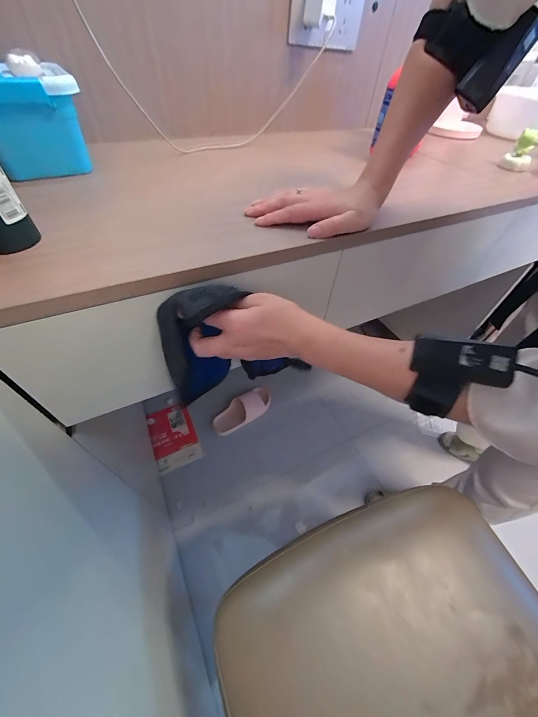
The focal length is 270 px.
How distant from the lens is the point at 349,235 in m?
0.34

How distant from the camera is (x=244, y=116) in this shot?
1.981 ft

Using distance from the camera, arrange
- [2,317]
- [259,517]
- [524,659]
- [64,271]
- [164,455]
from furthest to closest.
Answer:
[164,455], [259,517], [524,659], [64,271], [2,317]

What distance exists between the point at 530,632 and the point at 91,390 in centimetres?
64.5

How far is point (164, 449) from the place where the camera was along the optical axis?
3.093 feet

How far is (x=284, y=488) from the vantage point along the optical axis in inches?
35.17

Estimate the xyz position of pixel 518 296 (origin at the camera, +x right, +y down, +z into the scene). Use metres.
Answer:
(0.447, -0.112, 0.488)

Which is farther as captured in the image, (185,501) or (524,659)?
(185,501)

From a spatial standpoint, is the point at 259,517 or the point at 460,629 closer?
the point at 460,629

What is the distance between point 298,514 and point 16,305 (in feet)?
2.85

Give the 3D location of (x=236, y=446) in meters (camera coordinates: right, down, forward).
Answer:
(-0.115, 0.312, 0.965)

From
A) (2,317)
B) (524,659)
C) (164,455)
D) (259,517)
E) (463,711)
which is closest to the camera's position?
(2,317)

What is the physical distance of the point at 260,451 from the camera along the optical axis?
3.161ft

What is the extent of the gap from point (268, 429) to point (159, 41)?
1.00m

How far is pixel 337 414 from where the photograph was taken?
3.394 ft

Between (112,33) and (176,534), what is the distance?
1102 mm

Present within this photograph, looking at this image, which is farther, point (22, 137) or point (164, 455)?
point (164, 455)

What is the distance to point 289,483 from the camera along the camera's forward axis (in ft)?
2.97

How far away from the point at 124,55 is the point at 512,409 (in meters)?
0.75

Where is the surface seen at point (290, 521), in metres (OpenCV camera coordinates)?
(0.066, 0.500, 0.832)

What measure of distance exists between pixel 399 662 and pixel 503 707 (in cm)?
10.9

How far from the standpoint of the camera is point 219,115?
0.58 metres

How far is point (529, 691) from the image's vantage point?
32.9 centimetres
